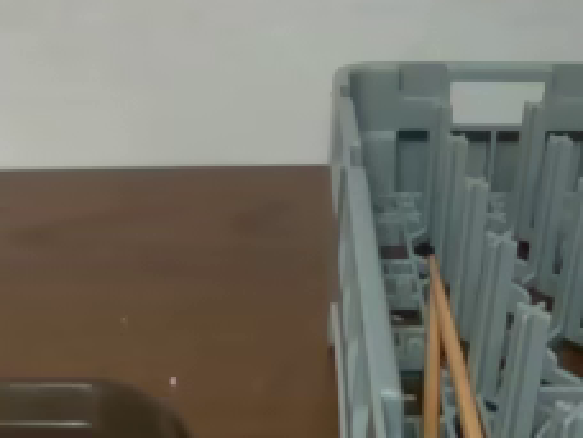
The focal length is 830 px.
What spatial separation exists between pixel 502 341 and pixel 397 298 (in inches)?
3.82

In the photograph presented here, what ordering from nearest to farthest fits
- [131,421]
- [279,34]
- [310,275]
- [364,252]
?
[364,252]
[131,421]
[310,275]
[279,34]

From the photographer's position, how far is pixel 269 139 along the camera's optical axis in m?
0.613

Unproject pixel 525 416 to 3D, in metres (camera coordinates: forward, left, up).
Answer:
(0.295, -0.086, -0.072)

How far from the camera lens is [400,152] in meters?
0.533

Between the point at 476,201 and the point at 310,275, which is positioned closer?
the point at 476,201

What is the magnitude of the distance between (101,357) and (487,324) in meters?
0.193

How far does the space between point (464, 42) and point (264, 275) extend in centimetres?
22.9

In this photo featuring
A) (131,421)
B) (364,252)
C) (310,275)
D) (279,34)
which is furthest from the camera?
(279,34)

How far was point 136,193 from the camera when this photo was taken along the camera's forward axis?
1.927 ft

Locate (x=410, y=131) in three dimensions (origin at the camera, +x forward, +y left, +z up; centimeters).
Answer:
(52.8, -7.6, 5.4)

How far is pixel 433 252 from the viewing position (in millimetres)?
496

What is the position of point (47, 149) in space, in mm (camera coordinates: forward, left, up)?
(614, 176, 49)

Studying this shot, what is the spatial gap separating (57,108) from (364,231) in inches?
13.92

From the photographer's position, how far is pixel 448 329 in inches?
15.08

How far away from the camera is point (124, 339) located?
1.408ft

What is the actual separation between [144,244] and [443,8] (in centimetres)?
25.7

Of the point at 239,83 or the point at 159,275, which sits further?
the point at 239,83

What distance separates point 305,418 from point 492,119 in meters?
0.256

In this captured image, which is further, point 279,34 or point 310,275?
point 279,34

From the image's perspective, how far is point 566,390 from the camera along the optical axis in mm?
356

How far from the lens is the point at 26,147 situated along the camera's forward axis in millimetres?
613

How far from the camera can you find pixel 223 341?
0.426 metres
